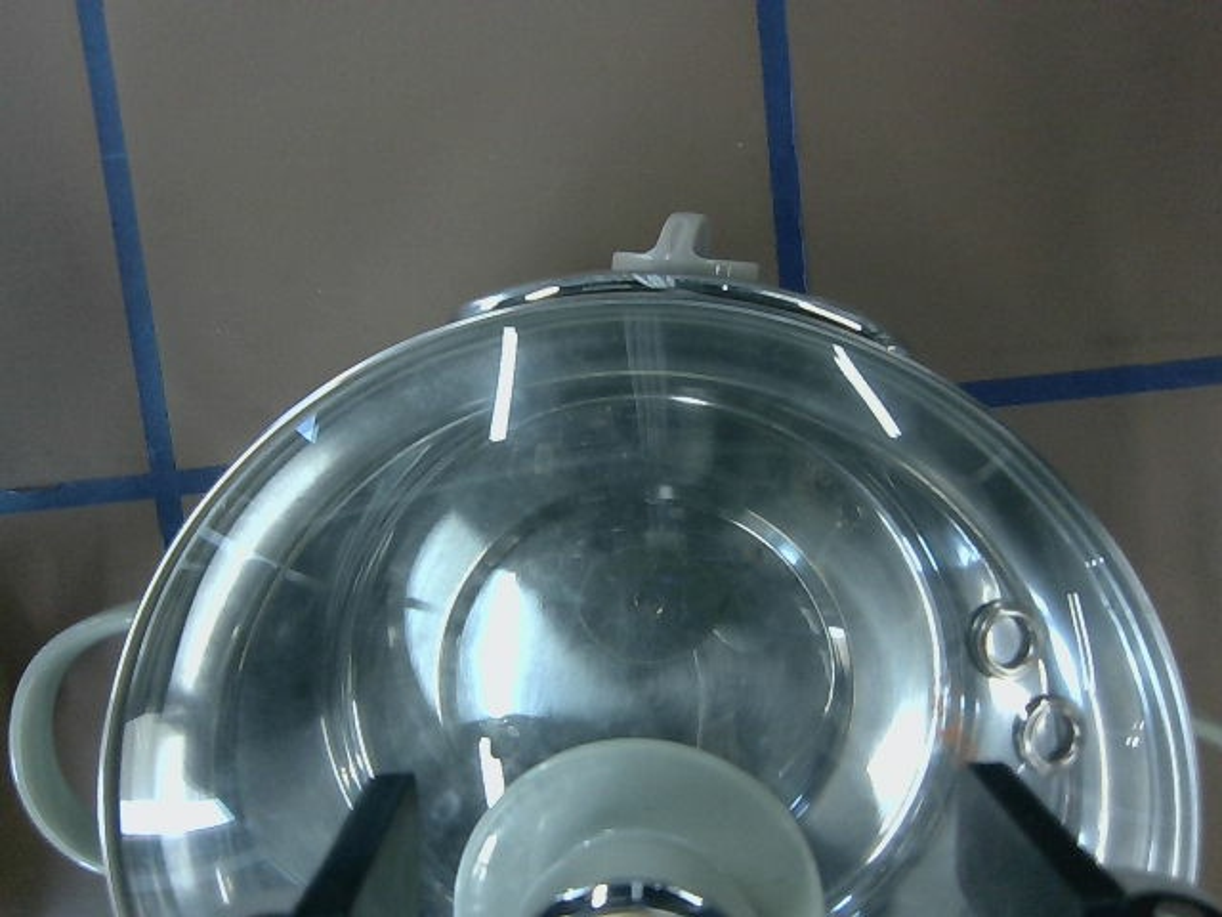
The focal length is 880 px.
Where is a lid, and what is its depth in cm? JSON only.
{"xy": [617, 507], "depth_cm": 26.6}
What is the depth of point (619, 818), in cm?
15.8
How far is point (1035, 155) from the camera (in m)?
0.303
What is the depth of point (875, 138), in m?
0.305
